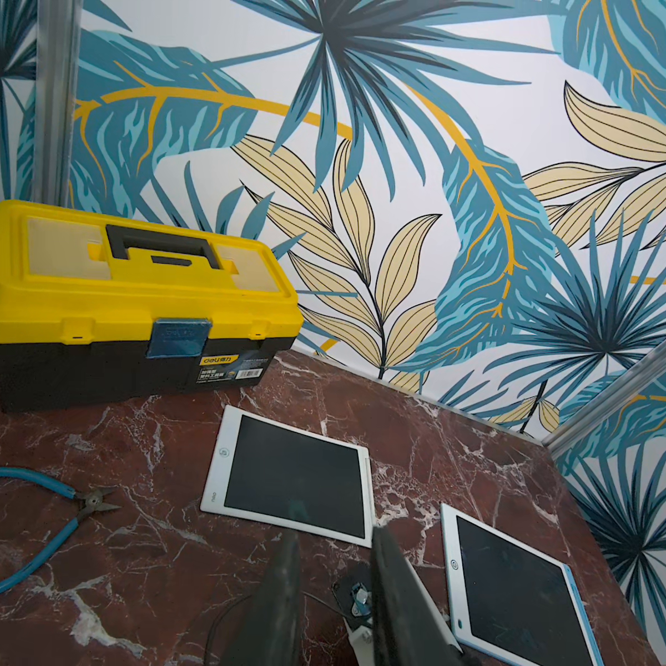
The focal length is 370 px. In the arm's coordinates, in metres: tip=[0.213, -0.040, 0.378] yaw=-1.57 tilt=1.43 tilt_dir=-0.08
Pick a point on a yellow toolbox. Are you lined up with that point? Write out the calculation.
Yellow toolbox: pixel (125, 289)
Going straight down, the gripper lands: below the image
Offset right in the image ≈ -0.141 m
Offset up in the image ≈ 0.295 m
Image right, in the arm's axes = (cos(yaw), sin(yaw)) = (cos(-1.57), sin(-1.57)) = (0.001, -1.000)
Image up, in the arm's axes = (-sin(yaw), cos(yaw)) = (1.000, 0.001)
Move = offset right × image right + offset up × image up = -0.141 × (0.001, -1.000) + 0.295 × (1.000, 0.001) = (0.295, 0.141) m
Target = tip + move = (0.213, -0.040) + (0.295, 0.141) = (0.508, 0.101) m
Distance to move = √(0.295² + 0.141²) = 0.327 m
Lined up (within 0.02 m)? 0.327 ≥ 0.02, so no
